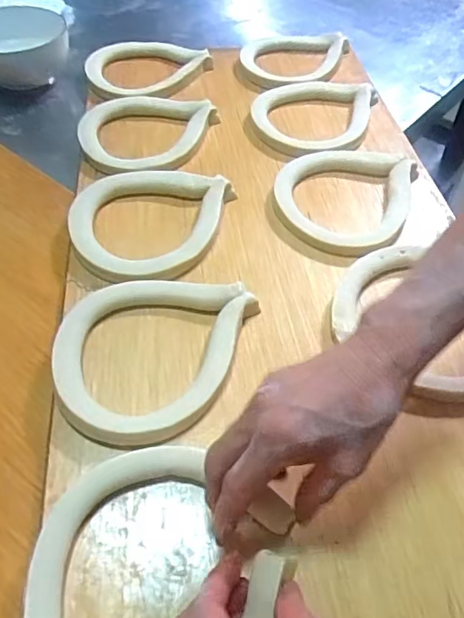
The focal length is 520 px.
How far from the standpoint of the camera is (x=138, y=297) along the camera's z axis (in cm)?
46.3

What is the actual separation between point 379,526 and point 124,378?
22.1 cm

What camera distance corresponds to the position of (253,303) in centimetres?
46.2

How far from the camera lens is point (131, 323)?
463mm

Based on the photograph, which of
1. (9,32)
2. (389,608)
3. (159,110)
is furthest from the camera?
(9,32)

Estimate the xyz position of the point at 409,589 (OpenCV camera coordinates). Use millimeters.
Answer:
(114, 178, 342)

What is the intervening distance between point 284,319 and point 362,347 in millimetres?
167

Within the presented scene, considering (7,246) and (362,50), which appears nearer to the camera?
(7,246)

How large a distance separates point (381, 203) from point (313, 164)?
0.09 meters

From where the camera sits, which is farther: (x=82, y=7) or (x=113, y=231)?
(x=82, y=7)

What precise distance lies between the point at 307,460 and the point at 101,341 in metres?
0.23

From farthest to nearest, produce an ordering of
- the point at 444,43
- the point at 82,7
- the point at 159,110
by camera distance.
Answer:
the point at 82,7, the point at 444,43, the point at 159,110

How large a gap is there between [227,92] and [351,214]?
29.4 centimetres

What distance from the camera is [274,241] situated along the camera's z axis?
0.53 meters

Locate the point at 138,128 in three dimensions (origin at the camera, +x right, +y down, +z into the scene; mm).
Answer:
(-121, -236, 671)

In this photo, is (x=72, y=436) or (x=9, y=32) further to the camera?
(x=9, y=32)

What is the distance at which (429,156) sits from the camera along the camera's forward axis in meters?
1.16

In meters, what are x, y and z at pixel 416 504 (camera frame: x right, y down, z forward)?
(0.131, 0.137, 0.373)

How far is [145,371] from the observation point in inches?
17.24

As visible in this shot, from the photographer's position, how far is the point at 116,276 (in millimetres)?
484

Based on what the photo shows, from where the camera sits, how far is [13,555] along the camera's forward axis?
363mm

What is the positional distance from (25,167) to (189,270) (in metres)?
0.27

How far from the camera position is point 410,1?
0.94m
